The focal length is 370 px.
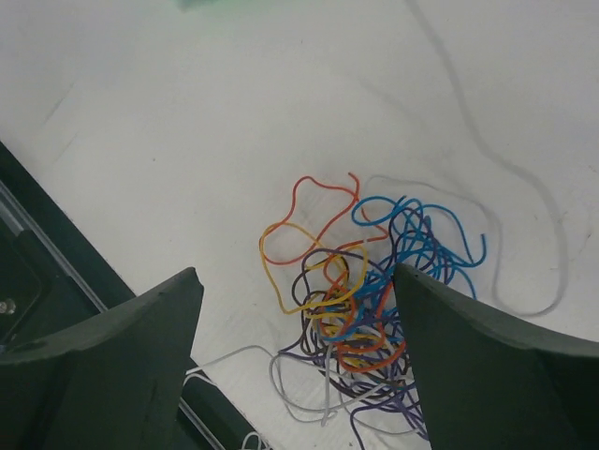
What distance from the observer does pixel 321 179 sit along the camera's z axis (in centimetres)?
26.1

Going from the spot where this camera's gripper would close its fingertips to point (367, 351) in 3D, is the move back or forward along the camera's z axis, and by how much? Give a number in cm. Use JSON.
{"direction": "forward", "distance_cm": 7.2}

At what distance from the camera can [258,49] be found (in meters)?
0.290

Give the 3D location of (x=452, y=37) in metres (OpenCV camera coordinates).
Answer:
(0.106, -0.134, 0.252)

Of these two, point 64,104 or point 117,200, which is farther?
point 64,104

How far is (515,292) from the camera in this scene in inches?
8.66

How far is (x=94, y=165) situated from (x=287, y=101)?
180 mm

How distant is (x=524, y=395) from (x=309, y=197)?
0.682 feet

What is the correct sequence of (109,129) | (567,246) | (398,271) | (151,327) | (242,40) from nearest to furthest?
(151,327)
(398,271)
(567,246)
(242,40)
(109,129)

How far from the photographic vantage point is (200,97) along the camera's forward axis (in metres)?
0.298

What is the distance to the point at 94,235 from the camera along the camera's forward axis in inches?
12.04

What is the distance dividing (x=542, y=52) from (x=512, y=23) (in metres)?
0.028

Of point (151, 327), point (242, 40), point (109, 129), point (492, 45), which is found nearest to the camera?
point (151, 327)

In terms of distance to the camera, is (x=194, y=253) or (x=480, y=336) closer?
(x=480, y=336)

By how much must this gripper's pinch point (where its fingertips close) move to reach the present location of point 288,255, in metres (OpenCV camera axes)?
(-0.007, 0.000, 0.110)

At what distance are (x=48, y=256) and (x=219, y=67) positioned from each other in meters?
0.217

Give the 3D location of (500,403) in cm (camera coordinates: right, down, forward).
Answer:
(3.9, 3.4, 7.1)

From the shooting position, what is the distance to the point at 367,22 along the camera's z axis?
0.886 feet

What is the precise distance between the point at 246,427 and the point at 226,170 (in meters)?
0.186

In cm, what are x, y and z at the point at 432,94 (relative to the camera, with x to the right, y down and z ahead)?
(9.1, -9.3, 25.0)

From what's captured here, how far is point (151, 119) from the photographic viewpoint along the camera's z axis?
0.308 metres

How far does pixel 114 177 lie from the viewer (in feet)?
1.013

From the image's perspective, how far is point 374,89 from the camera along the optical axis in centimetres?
26.1

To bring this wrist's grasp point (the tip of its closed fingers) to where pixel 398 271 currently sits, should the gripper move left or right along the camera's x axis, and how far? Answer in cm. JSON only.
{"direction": "right", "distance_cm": 4.0}

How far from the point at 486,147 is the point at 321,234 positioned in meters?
0.122

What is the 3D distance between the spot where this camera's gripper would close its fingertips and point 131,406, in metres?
0.078

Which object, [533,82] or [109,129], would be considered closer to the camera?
[533,82]
